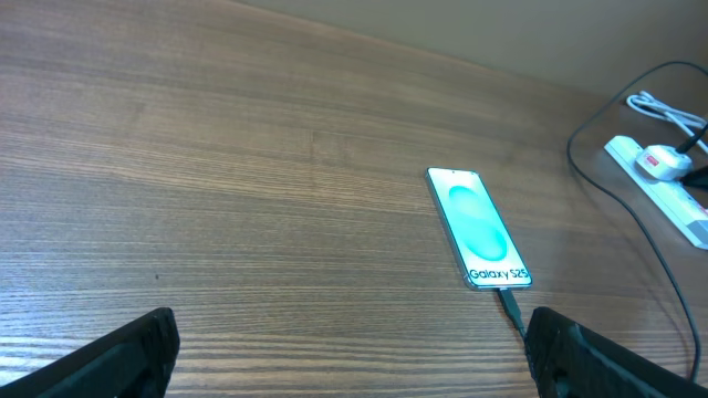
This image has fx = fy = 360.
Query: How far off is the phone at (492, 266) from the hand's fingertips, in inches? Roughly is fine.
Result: 10 in.
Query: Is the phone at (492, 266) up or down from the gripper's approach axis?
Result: Down.
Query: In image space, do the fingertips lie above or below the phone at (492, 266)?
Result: Below.
